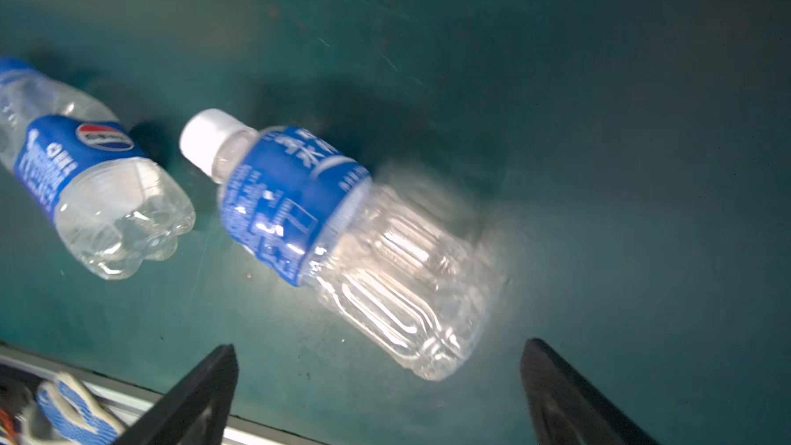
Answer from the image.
### how much further does the gripper need to advance to be level with the white-capped bottle at pixel column 329, row 227
4.5 cm

### Compute the x-y correction (tool frame, no approach) needed to point the gripper at the white-capped bottle at pixel column 329, row 227.
left by 2.1 cm, up by 2.1 cm

### How far do I shift left or right to line up with the blue label at pixel column 294, row 178?
left by 3.6 cm

### What's the z-distance of the blue label at pixel column 294, row 178 from the camera?
12.5 cm

